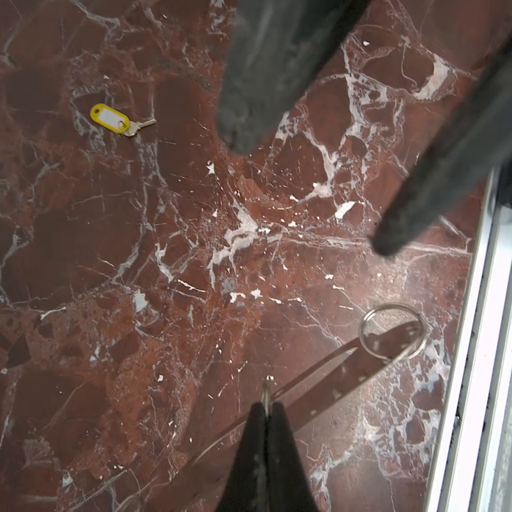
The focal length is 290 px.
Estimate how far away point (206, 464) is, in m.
0.288
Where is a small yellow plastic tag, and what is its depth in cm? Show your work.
Pixel: (109, 116)
Edges: (91, 109), (128, 127)
Size in pixels = √((128 − 91)² + (127 − 109)²) = 41 px
Real size ≈ 5.0 cm
Depth = focal length × real size / size in pixels = 290 × 5.0 / 41 = 35.4 cm
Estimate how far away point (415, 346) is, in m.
0.308
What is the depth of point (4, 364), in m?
0.296
